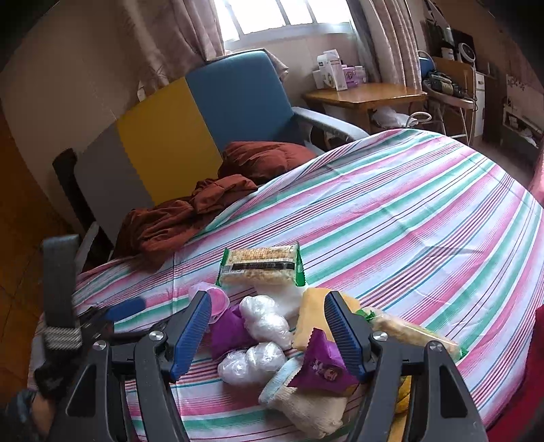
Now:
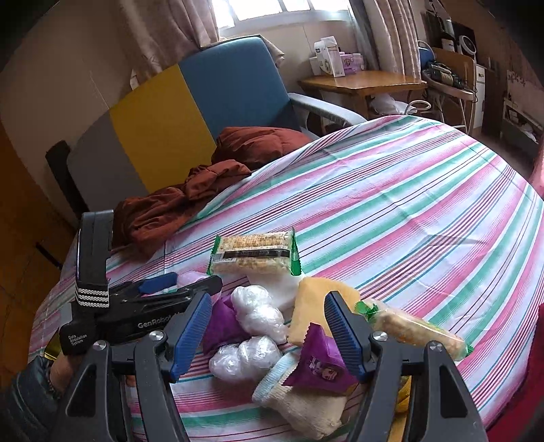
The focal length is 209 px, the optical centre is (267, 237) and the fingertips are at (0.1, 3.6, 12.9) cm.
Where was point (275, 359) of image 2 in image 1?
[281, 363]
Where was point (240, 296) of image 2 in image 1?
[248, 305]
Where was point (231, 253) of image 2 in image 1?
[240, 265]
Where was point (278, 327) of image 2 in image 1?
[284, 333]
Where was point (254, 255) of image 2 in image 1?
[261, 267]
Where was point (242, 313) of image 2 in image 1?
[250, 321]
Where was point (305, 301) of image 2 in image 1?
[308, 310]
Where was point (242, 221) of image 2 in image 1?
[249, 234]
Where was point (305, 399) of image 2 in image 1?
[308, 400]
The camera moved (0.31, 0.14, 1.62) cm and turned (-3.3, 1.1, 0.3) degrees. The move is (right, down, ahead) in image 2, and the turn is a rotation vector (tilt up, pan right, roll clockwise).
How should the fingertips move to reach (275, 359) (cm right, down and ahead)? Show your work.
Match in image 1: (281, 363)
Lens distortion: too large to triangulate
Depth ≈ 15.2 cm
Right of the camera ≈ 0.7 cm
Down from the camera ≈ 10.1 cm
Offset = (right, down, depth) − fingertips = (0.7, 10.1, 15.2) − (0.1, 3.6, 12.9) = (0.6, 6.5, 2.3) cm
If I closed now, would that point be between the fingertips? no
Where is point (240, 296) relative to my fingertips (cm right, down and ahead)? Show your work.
Match in image 1: (248, 305)
Lens distortion: small
With the camera's turn undone = (248, 305) rotated by (3.3, -1.1, -0.3) degrees = (245, 292)
Shift in x = 245 − 240 = 5 px, too small to triangulate
Depth ≈ 19.3 cm
Right of the camera ≈ -2.5 cm
Down from the camera ≈ 5.6 cm
Offset = (right, down, depth) − fingertips = (-2.5, 5.6, 19.3) − (0.1, 3.6, 12.9) = (-2.6, 2.0, 6.4) cm
If I closed now, would that point be between the fingertips? no
